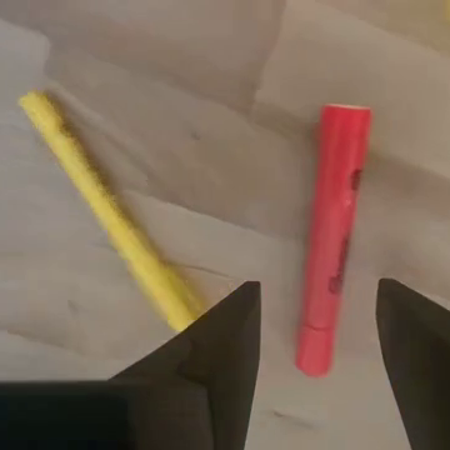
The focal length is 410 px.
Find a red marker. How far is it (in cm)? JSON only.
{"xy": [333, 238], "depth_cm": 16.1}
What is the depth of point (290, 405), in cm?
21.4
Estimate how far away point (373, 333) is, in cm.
19.7
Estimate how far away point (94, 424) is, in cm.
3.6
